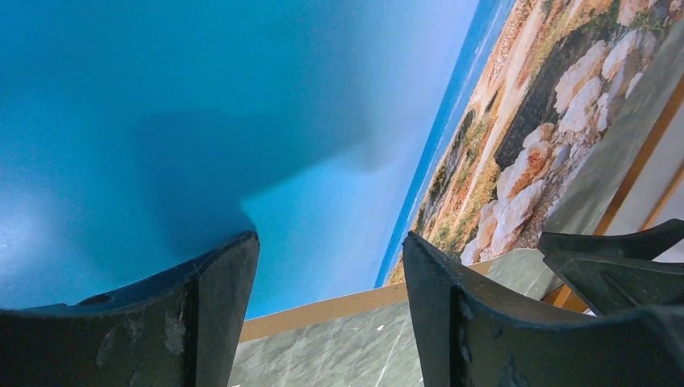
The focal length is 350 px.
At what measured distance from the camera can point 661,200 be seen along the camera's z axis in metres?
0.463

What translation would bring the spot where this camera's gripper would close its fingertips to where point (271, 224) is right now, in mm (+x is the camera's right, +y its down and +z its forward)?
(-24, -5, 3)

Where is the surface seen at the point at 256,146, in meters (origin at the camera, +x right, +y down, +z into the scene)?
(-0.032, -0.018, 0.129)

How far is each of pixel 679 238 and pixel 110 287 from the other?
0.409 m

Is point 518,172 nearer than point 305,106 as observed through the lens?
No

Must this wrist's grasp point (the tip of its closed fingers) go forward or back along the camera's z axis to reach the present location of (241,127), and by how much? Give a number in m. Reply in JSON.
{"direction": "back", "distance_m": 0.027}

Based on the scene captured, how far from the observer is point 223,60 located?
10.8 cm

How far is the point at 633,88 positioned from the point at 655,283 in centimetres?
15.3

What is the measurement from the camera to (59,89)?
91 millimetres

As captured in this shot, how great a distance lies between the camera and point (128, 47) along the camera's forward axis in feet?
0.309

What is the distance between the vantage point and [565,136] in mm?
254

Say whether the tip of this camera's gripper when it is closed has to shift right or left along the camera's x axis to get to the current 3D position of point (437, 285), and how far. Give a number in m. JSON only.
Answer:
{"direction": "right", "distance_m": 0.032}

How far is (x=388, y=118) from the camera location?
0.512 ft

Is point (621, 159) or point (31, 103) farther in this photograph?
point (621, 159)

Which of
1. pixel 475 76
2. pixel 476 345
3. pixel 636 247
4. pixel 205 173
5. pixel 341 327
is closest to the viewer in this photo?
pixel 476 345

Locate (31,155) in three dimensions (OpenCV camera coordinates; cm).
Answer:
(-8.5, -1.1, 9.5)

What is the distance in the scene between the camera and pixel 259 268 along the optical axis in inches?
6.36

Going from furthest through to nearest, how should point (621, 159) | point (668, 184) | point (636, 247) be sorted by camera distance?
point (668, 184) → point (621, 159) → point (636, 247)

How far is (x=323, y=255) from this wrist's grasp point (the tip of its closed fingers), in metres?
0.035

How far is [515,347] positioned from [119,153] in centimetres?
11.5

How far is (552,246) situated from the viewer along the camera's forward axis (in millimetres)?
322

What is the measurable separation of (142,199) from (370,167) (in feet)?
0.315

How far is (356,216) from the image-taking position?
7.03 inches

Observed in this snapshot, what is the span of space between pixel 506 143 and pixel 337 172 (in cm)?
12.4

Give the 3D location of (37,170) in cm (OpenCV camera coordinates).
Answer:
(-8.6, -0.7, 9.7)

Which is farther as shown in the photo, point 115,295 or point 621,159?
point 621,159

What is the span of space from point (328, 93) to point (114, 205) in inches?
3.30
